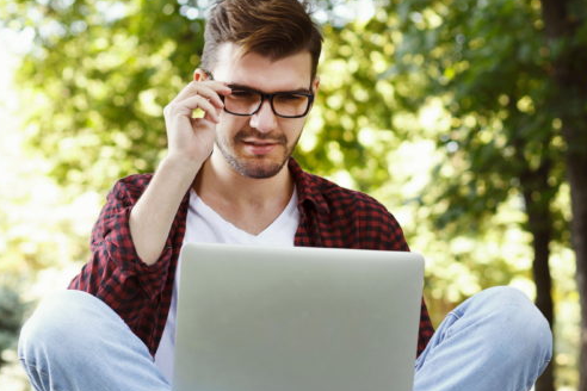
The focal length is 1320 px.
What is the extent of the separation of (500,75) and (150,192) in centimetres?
1034

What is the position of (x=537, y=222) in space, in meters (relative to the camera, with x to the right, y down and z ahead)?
(3.10, 0.34, 16.71)

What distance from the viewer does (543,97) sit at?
1308 cm

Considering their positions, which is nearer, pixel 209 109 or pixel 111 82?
pixel 209 109

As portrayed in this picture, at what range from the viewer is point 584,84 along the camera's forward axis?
1334cm

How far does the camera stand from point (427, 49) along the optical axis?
44.2 ft

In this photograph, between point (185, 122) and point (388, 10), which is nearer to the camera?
point (185, 122)

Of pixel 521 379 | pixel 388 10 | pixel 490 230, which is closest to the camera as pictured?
pixel 521 379

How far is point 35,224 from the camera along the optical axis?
31.3m

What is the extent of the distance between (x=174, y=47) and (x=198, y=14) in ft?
2.25

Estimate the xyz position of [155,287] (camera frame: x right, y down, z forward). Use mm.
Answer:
(-337, 227, 3241)

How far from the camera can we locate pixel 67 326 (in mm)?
2908

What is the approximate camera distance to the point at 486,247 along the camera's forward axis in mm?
26009

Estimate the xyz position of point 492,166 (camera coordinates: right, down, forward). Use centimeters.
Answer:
(222, -33, 1473)

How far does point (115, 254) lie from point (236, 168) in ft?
1.41

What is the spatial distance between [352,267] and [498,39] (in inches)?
409

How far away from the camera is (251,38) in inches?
133

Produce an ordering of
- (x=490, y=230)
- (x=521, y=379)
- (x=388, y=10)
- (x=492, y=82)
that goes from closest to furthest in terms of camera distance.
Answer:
(x=521, y=379) < (x=492, y=82) < (x=388, y=10) < (x=490, y=230)

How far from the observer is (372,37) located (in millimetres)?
16662

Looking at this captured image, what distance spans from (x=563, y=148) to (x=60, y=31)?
7.53 m

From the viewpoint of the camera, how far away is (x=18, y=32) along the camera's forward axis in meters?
17.8

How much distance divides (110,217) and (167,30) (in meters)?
11.9

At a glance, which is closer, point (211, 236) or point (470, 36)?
point (211, 236)
